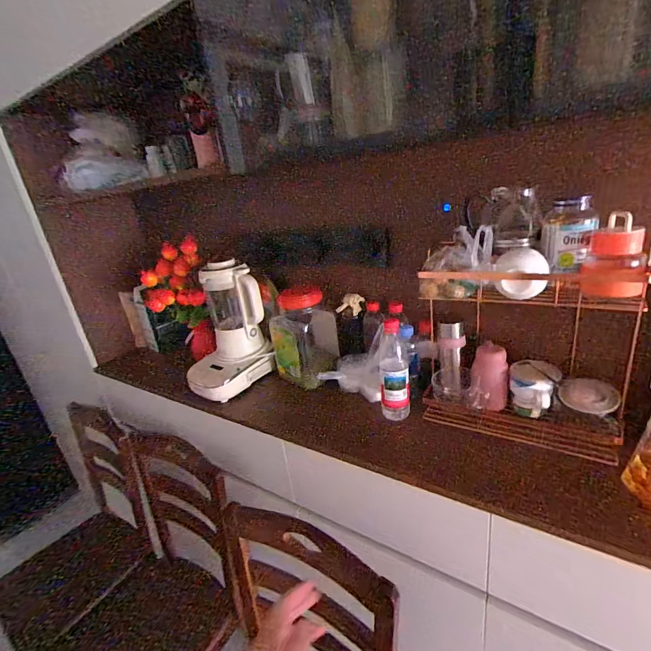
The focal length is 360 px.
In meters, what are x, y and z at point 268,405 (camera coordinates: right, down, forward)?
(-0.164, 0.230, 1.036)

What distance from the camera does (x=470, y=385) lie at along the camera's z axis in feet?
2.68

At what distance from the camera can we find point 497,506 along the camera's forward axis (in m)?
0.78

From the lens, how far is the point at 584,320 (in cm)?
69.1

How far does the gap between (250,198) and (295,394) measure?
53.2 centimetres

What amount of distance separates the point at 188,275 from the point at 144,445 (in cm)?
61.9

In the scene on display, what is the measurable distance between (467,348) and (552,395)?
0.614 ft

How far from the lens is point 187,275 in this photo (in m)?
1.19

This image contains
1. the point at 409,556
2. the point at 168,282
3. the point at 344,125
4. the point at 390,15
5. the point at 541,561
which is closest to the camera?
the point at 390,15

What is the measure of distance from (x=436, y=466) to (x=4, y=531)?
0.79m

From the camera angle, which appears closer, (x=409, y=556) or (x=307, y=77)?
(x=307, y=77)

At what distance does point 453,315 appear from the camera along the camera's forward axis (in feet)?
2.66

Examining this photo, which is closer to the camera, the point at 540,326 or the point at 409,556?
the point at 540,326

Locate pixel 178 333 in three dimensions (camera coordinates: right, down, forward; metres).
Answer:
(-0.516, 0.028, 1.275)

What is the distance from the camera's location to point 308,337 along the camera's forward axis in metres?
0.96

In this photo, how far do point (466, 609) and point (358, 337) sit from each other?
2.240 feet

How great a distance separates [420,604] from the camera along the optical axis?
0.87 metres

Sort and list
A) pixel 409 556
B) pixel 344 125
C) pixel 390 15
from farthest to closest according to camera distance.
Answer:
1. pixel 409 556
2. pixel 344 125
3. pixel 390 15

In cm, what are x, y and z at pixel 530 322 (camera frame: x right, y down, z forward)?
(42.3, -0.7, 74.9)

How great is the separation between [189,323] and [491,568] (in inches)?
44.52

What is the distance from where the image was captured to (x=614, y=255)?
59.8cm

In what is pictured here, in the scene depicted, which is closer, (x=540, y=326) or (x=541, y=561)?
(x=540, y=326)

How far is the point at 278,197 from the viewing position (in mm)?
859
